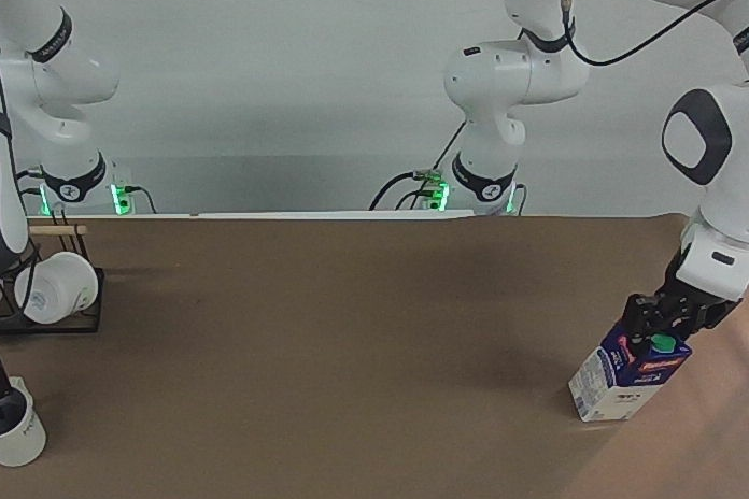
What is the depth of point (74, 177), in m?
1.255
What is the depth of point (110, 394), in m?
1.017
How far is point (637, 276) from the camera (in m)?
1.174
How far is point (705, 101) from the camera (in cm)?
69.1
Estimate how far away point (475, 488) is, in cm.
93.8
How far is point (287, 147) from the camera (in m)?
1.873
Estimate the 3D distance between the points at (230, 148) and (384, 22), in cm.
53.0
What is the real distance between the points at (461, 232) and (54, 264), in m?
0.725
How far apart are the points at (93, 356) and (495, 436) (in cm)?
63.7
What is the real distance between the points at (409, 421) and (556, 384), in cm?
24.6
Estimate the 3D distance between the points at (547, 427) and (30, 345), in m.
0.817
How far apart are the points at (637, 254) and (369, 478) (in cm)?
68.9
